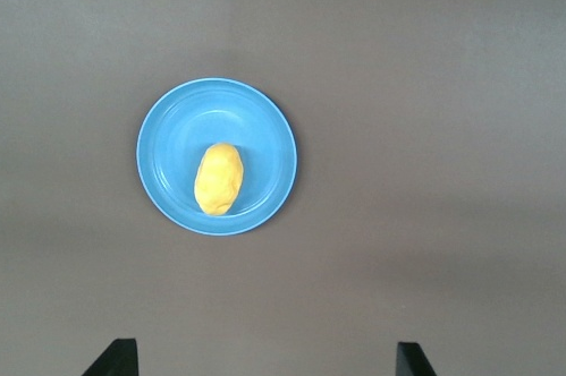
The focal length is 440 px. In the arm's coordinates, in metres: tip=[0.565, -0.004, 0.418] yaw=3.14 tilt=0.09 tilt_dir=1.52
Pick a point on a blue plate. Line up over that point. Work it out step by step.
Blue plate: at (200, 114)
Spot straight below the gripper: (289, 173)
Offset right in the picture ≈ -0.112 m
Offset up in the picture ≈ 0.076 m
Picture right, in the arm's axes = (cos(yaw), sin(yaw)) = (cos(3.14), sin(3.14)) = (-1.000, 0.002)
Picture up, in the arm's axes = (-sin(yaw), cos(yaw)) = (-0.002, -1.000)
Move = offset right × picture right + offset up × picture up = -0.112 × (-1.000, 0.002) + 0.076 × (-0.002, -1.000) = (0.112, -0.076) m
New position = tip + move = (0.565, -0.004) + (0.112, -0.076) = (0.677, -0.080) m
Distance to move = √(0.112² + (-0.076)²) = 0.135 m
Lined up before the move (within 0.02 m)? 0.135 ≥ 0.02, so no
